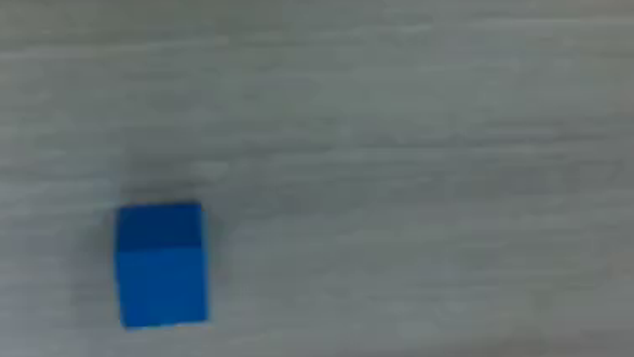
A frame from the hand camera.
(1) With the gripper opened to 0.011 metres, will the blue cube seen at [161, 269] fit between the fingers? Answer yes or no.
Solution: no
